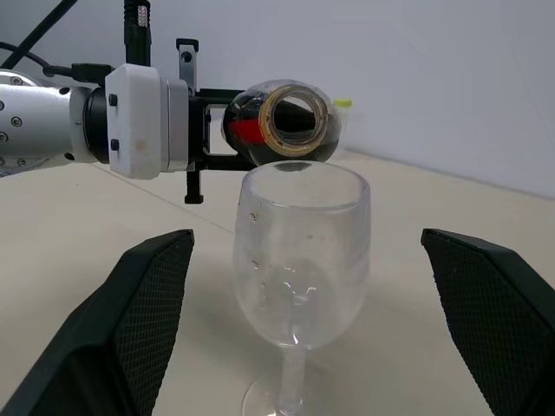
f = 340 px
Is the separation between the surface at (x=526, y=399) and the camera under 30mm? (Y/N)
N
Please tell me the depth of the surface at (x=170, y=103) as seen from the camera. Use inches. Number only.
6.6
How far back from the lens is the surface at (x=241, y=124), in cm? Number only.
16.7
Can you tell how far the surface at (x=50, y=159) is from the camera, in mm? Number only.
197
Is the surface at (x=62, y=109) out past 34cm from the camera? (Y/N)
N
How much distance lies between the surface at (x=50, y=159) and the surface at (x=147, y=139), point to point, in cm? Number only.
7.8
